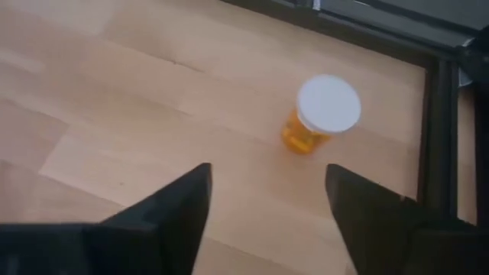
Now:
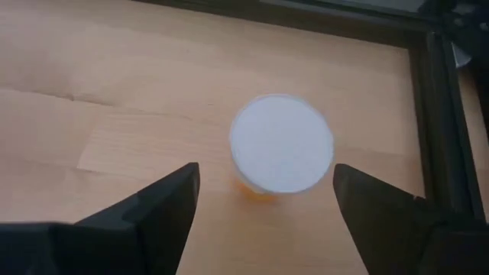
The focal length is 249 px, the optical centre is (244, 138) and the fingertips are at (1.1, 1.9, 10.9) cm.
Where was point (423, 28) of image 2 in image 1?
[438, 54]
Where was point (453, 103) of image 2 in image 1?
[451, 113]
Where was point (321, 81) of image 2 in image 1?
[352, 80]
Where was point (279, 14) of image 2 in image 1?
[328, 27]
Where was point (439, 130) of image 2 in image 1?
[436, 129]
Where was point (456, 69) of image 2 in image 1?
[458, 88]
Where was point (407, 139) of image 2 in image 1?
[412, 133]
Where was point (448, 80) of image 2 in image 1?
[451, 95]
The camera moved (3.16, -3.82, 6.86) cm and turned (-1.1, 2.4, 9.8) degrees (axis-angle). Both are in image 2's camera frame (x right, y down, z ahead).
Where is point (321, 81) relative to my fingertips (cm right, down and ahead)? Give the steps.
Same point in image 1: (352, 80)
Lens distortion: small
Corrected for the turn = (352, 80) rotated by (1.1, -2.4, -9.8) degrees = (329, 59)
Disparity in y = 59 - 81 = -22 px
Pixels from centre = 59 - 138 = -79 px
Depth = (focal length * move down - pixels from centre * move ahead) / disparity = (249 * (-3.82) - (-79) * 6.86) / (-22) = (-951.18 - (-541.94)) / (-22) = -409.24 / (-22) = 18.6 cm
Right of the camera = (x - centre x) * depth / focal length = (321 - 244) * 18.6 / 249 = 5.8 cm
Down from the camera = (y - centre y) * depth / focal length = (81 - 138) * 18.6 / 249 = -4.3 cm
From the fingertips = (right, down, depth) - fingertips = (5.8, -4.3, 18.6) - (1.1, 1.9, 10.9) = (4.7, -6.2, 7.7) cm
Is that point where the fingertips would close? no
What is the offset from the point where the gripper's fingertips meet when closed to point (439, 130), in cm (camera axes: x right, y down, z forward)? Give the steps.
Same point in image 1: (436, 129)
Lens distortion: small
Corrected for the turn = (436, 129) rotated by (1.1, -2.4, -9.8) degrees = (416, 94)
Disparity in y = 94 - 130 = -36 px
Pixels from centre = 94 - 138 = -44 px
Depth = (focal length * move down - pixels from centre * move ahead) / disparity = (249 * (-3.82) - (-44) * 6.86) / (-36) = (-951.18 - (-301.84)) / (-36) = -649.34 / (-36) = 18.0 cm
Right of the camera: about 14.3 cm
Down from the camera: about -0.6 cm
From the fingertips = (right, down, depth) - fingertips = (14.3, -0.6, 18.0) - (1.1, 1.9, 10.9) = (13.2, -2.5, 7.1) cm
Is that point where the fingertips would close? no
